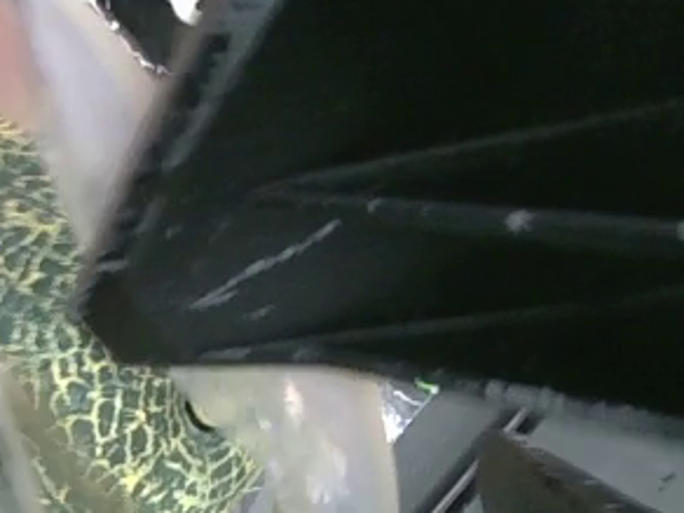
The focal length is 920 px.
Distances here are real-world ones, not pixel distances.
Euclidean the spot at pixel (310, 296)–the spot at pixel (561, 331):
23 mm
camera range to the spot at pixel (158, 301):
92 mm
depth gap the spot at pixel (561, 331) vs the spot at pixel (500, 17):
21 mm
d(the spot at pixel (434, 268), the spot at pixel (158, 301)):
29 mm
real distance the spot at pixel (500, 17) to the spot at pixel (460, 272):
27 mm
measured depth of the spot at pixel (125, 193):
83 mm
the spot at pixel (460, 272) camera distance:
83 mm
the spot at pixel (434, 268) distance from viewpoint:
83 mm
